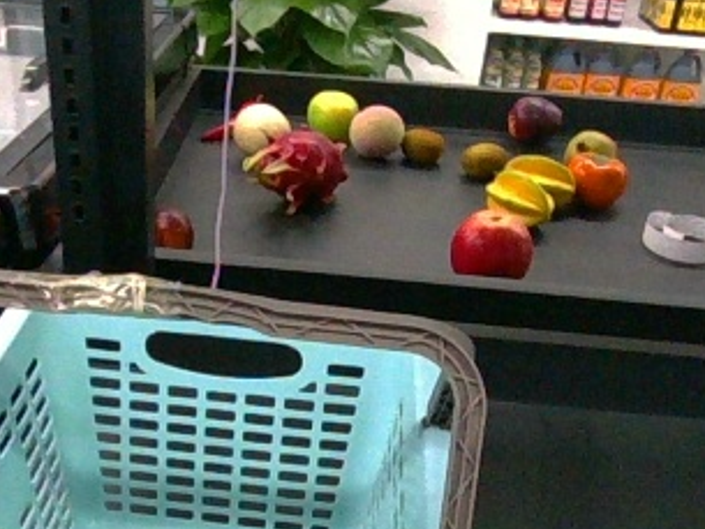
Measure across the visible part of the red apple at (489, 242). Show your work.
Actual size ≈ 9.4 cm
Edges: (451, 240), (532, 246)
Size in the image = √((532 − 451)² + (246 − 240)²) = 81 px
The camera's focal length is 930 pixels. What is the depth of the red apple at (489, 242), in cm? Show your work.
Depth = focal length × actual size ÷ size in the image = 930 × 9.4 ÷ 81 = 107.9 cm
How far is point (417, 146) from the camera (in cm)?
143.7
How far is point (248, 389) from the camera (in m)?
0.648
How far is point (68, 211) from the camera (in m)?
0.863
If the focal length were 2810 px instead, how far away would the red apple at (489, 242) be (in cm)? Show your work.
Depth = focal length × actual size ÷ size in the image = 2810 × 9.4 ÷ 81 = 326.1 cm
